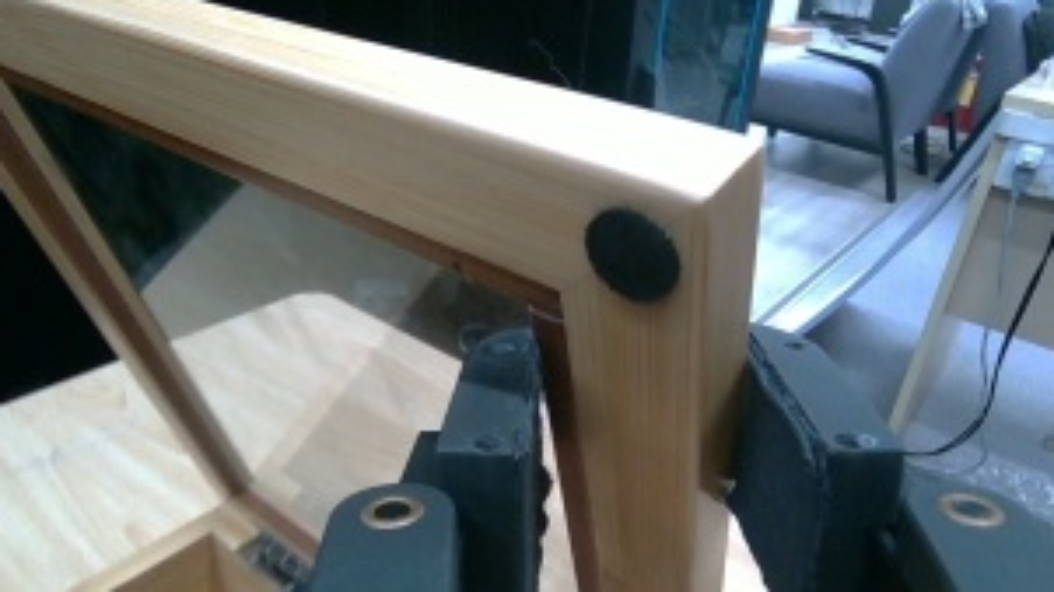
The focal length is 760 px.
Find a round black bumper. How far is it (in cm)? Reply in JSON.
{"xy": [632, 253], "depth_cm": 7.5}
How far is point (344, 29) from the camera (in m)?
1.309
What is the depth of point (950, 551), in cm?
6.4
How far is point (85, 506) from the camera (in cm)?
42.1
